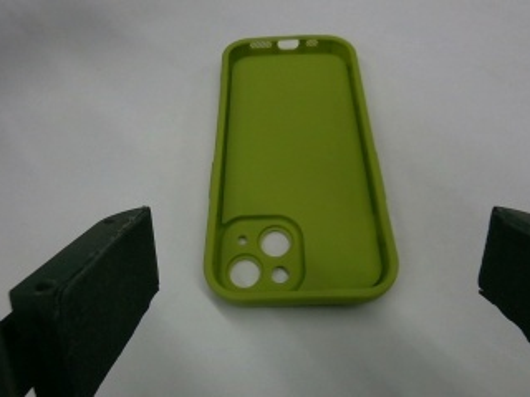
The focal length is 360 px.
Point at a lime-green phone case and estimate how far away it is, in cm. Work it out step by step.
Position in the image: (297, 187)
Edges: (212, 170), (378, 170)
Apparent span = 378 - 212 = 166 px
Actual span ≈ 7.8 cm
Depth = focal length · actual span / apparent span = 360 · 7.8 / 166 = 16.9 cm
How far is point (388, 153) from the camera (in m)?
0.185
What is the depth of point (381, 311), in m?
0.144
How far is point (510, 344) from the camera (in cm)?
13.7
